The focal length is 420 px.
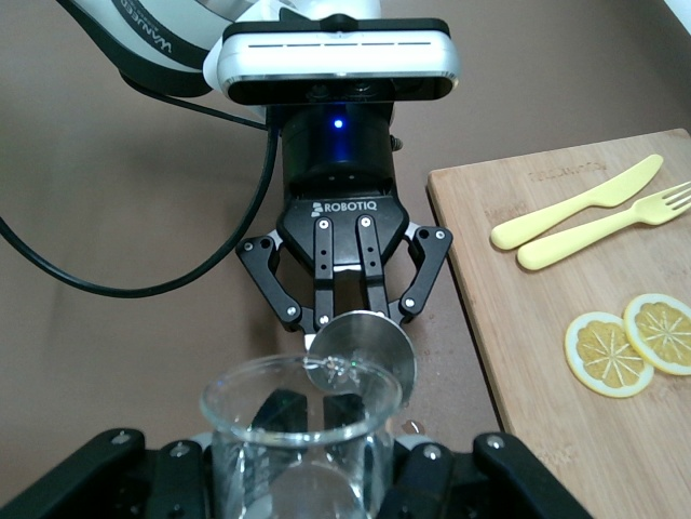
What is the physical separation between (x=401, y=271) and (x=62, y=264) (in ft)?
0.990

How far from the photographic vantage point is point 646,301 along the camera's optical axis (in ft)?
0.986

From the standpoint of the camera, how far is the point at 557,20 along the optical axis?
0.482 m

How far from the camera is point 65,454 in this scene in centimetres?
29.8

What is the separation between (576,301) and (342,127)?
21.4 cm

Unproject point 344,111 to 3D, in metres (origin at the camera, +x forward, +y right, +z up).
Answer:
(0.235, -0.002, 0.084)

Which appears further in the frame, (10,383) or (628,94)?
(628,94)

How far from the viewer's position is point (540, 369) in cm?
28.8

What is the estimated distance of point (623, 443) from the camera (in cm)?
26.4

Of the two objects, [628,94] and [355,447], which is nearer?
[355,447]

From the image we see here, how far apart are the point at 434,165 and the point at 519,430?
238 mm

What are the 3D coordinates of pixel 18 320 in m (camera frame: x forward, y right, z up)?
(0.349, -0.278, -0.050)

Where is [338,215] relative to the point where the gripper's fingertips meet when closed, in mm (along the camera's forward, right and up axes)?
(76, 5, 86)

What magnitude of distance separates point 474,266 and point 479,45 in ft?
0.952

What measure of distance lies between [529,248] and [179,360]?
0.285 m

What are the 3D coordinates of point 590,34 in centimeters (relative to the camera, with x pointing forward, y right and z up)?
(46.7, 27.3, 25.6)

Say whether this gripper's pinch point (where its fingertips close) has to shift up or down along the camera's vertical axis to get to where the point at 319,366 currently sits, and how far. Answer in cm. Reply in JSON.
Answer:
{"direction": "up", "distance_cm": 2.3}

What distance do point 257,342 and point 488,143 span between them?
28.3 centimetres

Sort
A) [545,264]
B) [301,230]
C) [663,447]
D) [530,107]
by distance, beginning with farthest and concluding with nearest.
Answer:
[530,107]
[545,264]
[663,447]
[301,230]

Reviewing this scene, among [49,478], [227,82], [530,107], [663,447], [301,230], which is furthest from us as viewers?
[530,107]

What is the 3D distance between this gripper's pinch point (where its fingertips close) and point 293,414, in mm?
32

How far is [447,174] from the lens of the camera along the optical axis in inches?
14.42

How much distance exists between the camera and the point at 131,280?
36.0cm

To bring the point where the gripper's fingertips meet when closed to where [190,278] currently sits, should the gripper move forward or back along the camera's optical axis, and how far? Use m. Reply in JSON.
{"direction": "forward", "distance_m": 0.079}

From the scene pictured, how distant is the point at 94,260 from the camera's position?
1.219 feet

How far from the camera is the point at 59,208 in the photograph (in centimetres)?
40.0

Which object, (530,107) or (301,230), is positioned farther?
(530,107)
